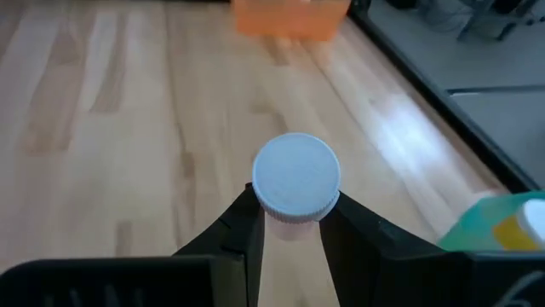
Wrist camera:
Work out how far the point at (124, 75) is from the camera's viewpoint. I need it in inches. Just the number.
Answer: 13.1
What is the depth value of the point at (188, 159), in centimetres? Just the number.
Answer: 26.9
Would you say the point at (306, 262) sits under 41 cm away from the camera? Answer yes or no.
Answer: Yes.
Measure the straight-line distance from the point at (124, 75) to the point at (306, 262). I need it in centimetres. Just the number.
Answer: 29.5
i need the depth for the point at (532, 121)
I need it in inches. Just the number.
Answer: 77.4
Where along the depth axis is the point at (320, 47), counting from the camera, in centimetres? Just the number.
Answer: 45.6
